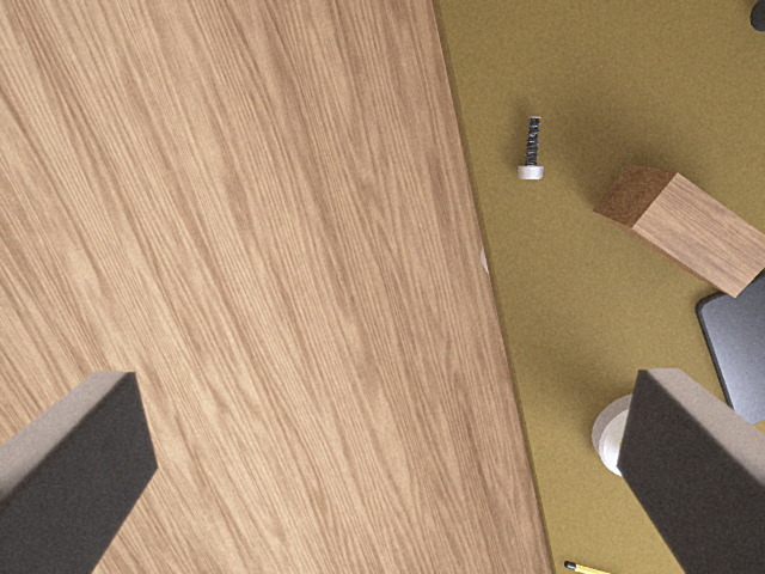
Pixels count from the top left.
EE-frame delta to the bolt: 0.113 m to the right, 0.027 m up, 0.285 m forward
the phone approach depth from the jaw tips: 0.281 m
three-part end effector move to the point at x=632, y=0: 0.177 m to the right, 0.131 m up, 0.299 m forward
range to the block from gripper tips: 0.310 m
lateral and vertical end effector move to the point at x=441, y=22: 0.041 m to the right, 0.118 m up
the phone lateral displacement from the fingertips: 0.318 m to the right
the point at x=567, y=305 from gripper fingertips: 0.352 m
